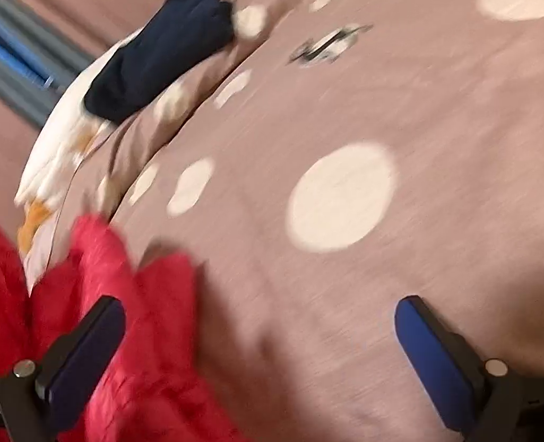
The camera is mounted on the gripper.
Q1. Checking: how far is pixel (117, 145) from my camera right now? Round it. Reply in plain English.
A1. 0.49 metres, roughly.

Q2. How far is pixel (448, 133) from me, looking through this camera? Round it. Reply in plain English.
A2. Pixel (448, 133) sits about 0.15 metres away.

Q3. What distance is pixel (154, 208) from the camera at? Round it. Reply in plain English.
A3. Somewhere near 0.37 metres.

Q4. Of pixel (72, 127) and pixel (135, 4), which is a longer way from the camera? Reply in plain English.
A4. I'd go with pixel (135, 4).

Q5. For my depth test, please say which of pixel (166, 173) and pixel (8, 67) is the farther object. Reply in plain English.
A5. That's pixel (8, 67).

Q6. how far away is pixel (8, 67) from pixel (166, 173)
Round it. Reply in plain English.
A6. I'd say 1.15 metres.

